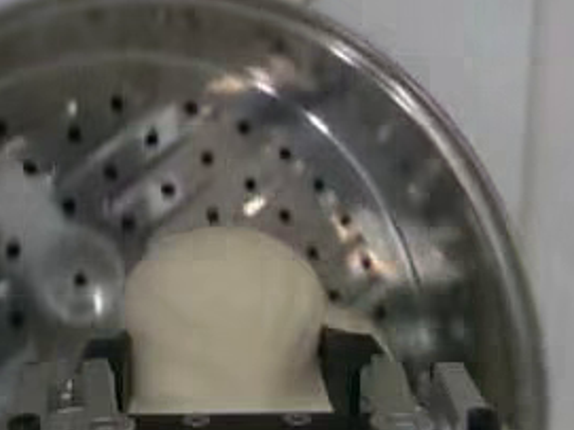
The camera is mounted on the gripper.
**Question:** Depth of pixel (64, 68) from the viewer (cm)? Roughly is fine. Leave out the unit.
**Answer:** 30

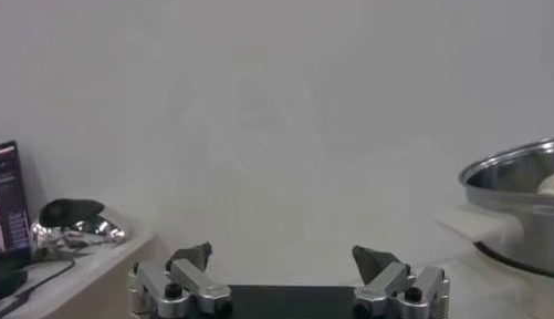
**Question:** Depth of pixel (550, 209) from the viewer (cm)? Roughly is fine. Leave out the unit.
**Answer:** 30

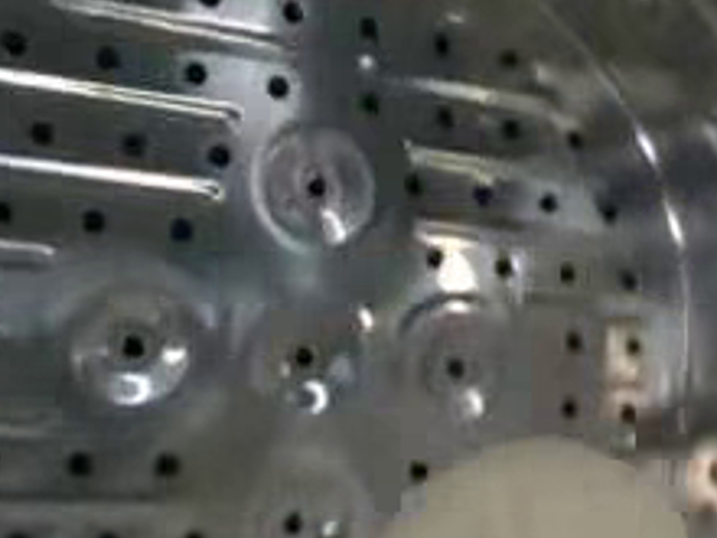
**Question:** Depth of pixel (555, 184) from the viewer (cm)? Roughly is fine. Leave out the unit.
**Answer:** 37

